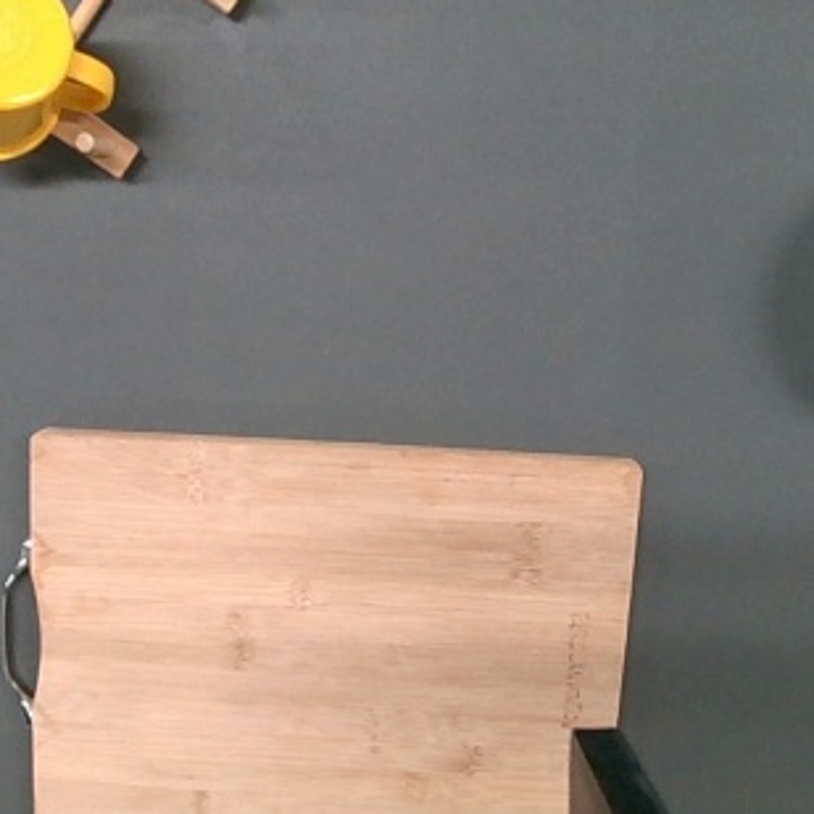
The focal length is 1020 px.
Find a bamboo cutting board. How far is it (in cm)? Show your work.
Location: (317, 649)
Endpoints: (40, 631), (622, 664)
Size in the image = √((622 − 40)² + (664 − 631)²) = 583 px
Physical size ≈ 32.7 cm
Distance from the camera = focal length × physical size ÷ size in the image = 1020 × 32.7 ÷ 583 = 57.2 cm
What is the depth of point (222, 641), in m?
0.57
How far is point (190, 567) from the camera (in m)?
0.57
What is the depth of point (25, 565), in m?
0.58
